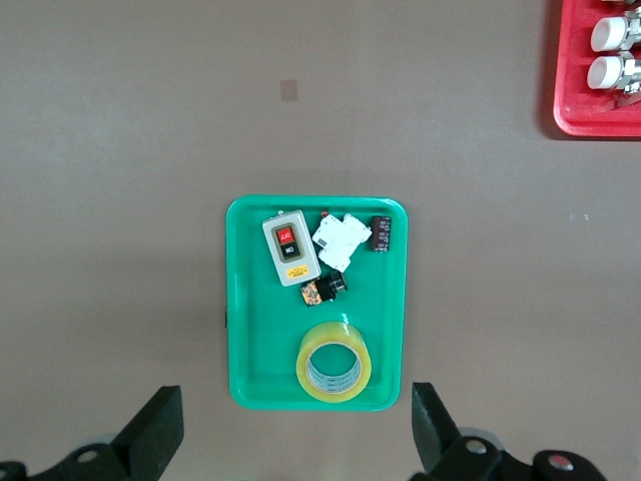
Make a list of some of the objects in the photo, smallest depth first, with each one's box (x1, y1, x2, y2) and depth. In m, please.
- white circuit breaker: [312, 213, 372, 273]; 0.552 m
- red plastic tray: [554, 0, 641, 137]; 0.554 m
- yellow tape roll: [296, 322, 372, 403]; 0.586 m
- green plastic tray: [226, 195, 408, 411]; 0.609 m

